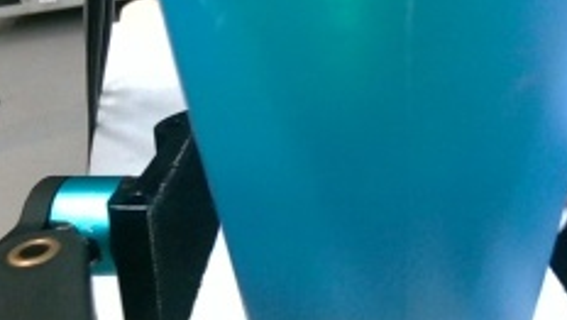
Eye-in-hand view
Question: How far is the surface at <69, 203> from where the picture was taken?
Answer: About 82 mm

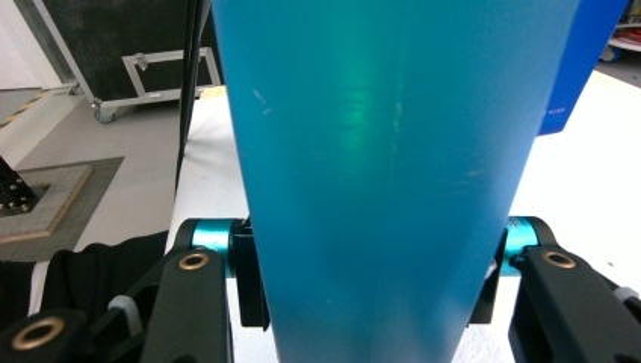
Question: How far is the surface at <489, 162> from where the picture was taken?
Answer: About 51 mm

